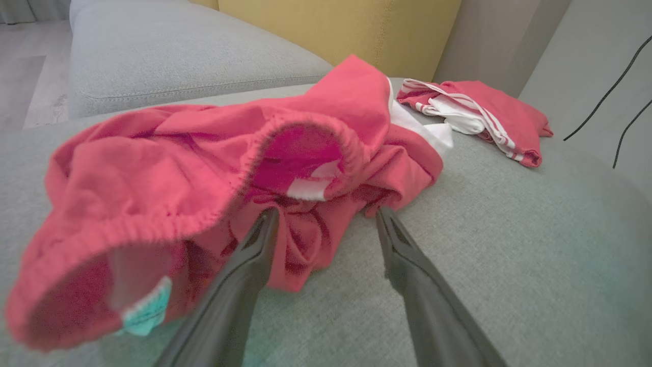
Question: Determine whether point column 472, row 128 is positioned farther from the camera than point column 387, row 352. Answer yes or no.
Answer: Yes.

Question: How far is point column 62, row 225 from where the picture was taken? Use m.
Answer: About 0.071 m.

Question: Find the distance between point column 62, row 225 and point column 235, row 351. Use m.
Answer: About 0.064 m.

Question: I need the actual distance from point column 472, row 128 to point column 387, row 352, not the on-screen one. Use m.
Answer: About 0.277 m.

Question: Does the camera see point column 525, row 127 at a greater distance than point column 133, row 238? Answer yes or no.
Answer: Yes.

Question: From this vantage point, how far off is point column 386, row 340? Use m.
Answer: About 0.118 m.

